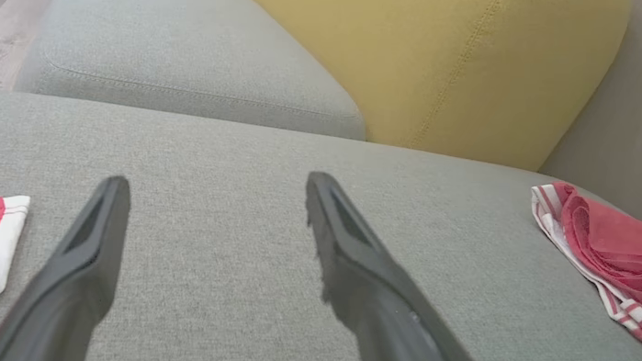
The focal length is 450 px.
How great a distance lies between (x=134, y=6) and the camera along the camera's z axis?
0.749m

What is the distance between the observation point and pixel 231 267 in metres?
0.285

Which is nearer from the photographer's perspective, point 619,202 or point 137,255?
point 137,255

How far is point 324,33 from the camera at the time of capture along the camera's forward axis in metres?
1.029

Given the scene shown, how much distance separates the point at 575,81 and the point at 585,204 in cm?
39.9

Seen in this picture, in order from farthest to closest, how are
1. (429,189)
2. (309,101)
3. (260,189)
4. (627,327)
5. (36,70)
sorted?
(309,101), (36,70), (429,189), (627,327), (260,189)

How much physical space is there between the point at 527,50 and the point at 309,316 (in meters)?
0.607

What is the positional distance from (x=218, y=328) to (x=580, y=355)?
0.261m

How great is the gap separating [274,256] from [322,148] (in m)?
0.218

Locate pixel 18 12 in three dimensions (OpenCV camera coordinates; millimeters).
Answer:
(-1158, -655, 1499)

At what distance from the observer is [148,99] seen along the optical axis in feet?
1.927

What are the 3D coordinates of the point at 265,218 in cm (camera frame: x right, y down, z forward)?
(-4.1, 2.8, 34.1)

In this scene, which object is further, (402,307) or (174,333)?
(174,333)

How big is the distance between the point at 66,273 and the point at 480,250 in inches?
15.51

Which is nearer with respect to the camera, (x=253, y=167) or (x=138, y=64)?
(x=253, y=167)

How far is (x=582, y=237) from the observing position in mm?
482

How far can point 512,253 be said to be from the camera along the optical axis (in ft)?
1.441

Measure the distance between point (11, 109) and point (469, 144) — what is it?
0.677 m

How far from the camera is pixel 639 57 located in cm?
82.0

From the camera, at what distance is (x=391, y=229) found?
0.394 meters

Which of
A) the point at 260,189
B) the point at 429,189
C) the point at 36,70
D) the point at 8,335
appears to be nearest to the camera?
the point at 8,335

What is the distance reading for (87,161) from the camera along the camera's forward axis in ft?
1.039

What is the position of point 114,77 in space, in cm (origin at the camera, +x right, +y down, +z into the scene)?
(-27.9, -14.1, 56.6)
